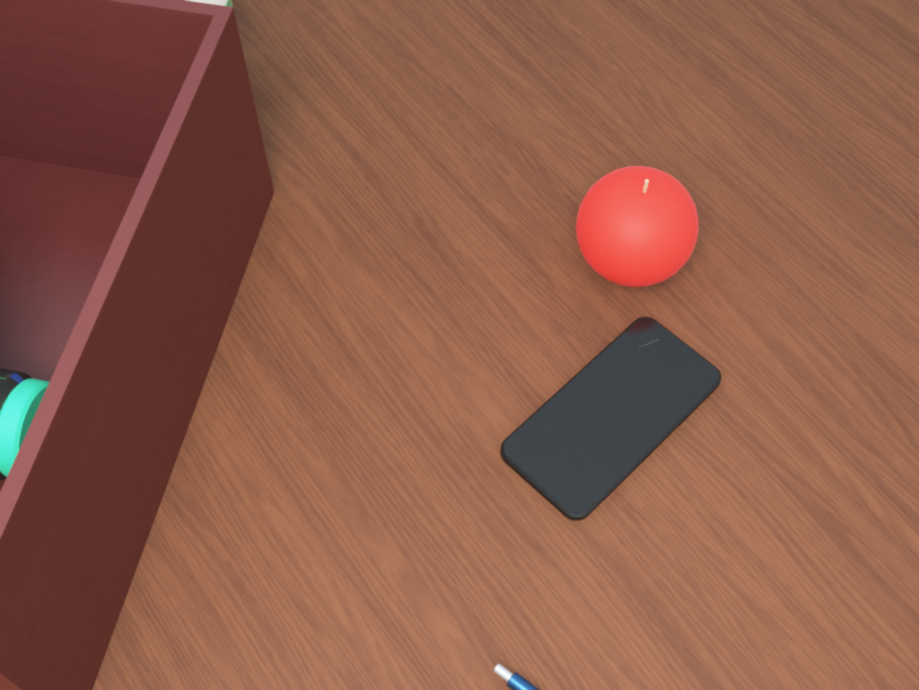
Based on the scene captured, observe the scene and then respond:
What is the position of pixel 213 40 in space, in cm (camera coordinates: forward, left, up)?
(63.9, 14.1, 17.4)

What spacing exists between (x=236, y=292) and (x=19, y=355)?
14.4 cm

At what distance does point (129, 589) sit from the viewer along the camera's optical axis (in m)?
0.647

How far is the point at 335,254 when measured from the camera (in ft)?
2.528

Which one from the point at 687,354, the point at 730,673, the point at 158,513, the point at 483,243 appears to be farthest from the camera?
the point at 483,243

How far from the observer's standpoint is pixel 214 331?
0.719 metres

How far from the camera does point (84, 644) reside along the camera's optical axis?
59.6 cm

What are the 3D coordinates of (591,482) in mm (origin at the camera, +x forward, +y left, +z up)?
(673, -80, -83)

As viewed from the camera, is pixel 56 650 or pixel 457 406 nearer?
pixel 56 650

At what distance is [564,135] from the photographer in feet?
2.713

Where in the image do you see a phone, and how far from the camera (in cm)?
(609, 418), 69.6 cm

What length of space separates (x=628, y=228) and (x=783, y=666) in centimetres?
27.3

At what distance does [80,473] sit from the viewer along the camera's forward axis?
0.553 meters

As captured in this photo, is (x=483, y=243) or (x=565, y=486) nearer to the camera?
(x=565, y=486)

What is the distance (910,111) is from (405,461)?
1.544ft

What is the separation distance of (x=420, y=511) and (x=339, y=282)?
0.176 m

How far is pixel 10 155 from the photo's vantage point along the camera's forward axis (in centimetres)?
81.0

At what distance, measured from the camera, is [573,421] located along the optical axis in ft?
2.278
